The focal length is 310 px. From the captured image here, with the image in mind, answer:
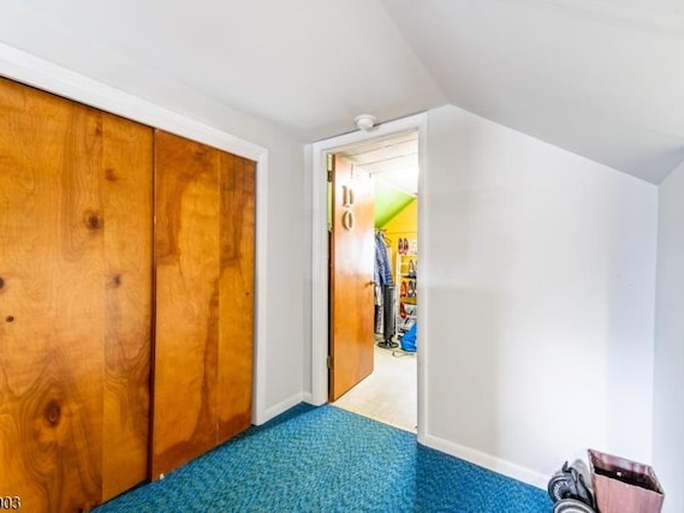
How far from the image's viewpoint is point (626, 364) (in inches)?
55.4

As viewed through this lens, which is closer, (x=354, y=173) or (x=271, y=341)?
(x=271, y=341)

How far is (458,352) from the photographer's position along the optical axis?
1.83m

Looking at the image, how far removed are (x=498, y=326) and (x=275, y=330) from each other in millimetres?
1470

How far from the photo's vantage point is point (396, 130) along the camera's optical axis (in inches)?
81.0

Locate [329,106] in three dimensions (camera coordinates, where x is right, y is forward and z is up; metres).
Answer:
(-0.07, 1.87, 0.92)

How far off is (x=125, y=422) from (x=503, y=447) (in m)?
1.97

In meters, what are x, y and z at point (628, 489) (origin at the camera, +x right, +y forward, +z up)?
(1.09, 1.18, -0.89)

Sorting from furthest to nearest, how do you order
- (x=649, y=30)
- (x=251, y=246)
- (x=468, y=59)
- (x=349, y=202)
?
(x=349, y=202), (x=251, y=246), (x=468, y=59), (x=649, y=30)

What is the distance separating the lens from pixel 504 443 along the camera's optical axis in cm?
169

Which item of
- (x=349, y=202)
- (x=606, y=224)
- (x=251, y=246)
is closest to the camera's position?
(x=606, y=224)

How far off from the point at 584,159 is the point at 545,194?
0.72ft

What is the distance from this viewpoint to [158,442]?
5.27ft

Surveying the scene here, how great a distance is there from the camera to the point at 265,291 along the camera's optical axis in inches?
85.1

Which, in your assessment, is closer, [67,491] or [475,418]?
[67,491]

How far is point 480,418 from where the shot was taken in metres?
1.76

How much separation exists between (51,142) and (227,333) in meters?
1.28

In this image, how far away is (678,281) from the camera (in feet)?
3.67

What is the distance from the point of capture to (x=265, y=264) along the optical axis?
2.15 meters

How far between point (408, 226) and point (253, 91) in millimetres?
3546

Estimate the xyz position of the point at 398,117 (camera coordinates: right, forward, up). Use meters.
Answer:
(0.37, 2.03, 0.92)

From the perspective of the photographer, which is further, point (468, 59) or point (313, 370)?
point (313, 370)

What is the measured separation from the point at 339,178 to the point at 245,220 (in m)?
0.90
